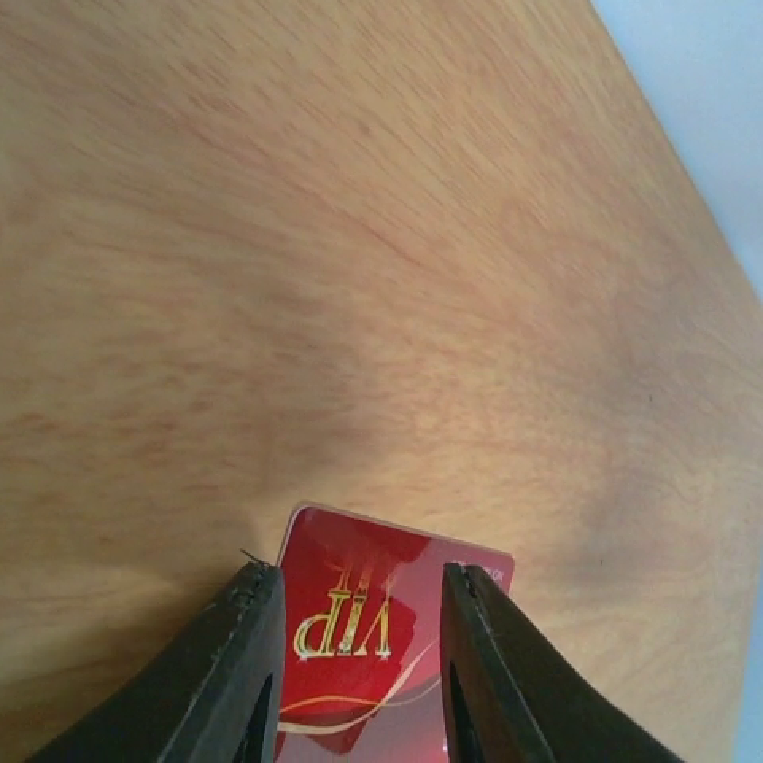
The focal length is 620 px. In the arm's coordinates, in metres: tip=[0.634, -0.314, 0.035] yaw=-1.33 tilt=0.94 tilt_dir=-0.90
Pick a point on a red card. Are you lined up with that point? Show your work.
Red card: pixel (360, 695)
Going straight down, the gripper lands at: (295, 571)
Offset right in the image ≈ 0.015 m
Offset up in the image ≈ -0.030 m
Image right, in the arm's axes = (cos(yaw), sin(yaw)) = (cos(-1.33), sin(-1.33)) = (0.238, -0.971)
Image up, in the arm's axes = (-sin(yaw), cos(yaw)) = (0.971, 0.238)
Move = offset right · image right + offset up · image up = 0.015 · (0.238, -0.971) + (-0.030) · (0.971, 0.238) = (-0.026, -0.022) m
Target = tip + move = (0.634, -0.314) + (-0.026, -0.022) = (0.608, -0.336) m
Distance to move = √((-0.026)² + (-0.022)²) = 0.034 m
Lined up (within 0.02 m)? 0.034 ≥ 0.02, so no
